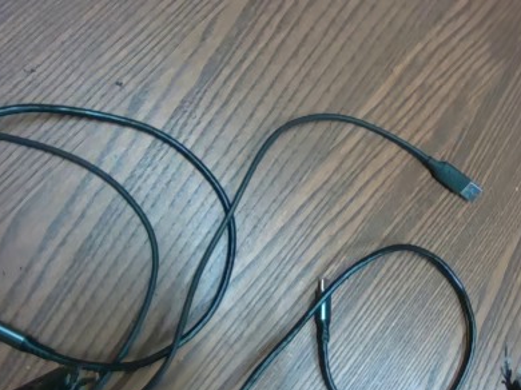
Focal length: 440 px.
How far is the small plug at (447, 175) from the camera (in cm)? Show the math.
Physical span ≈ 5.0 cm
Edge pixels: (426, 160), (477, 196)
Span in pixels = √((477 − 426)² + (196 − 160)²) = 62 px
Distance = focal length × physical span / span in pixels = 440 × 5.0 / 62 = 35.5 cm
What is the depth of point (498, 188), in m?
0.352
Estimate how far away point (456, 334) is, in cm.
33.0
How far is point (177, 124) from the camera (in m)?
0.283
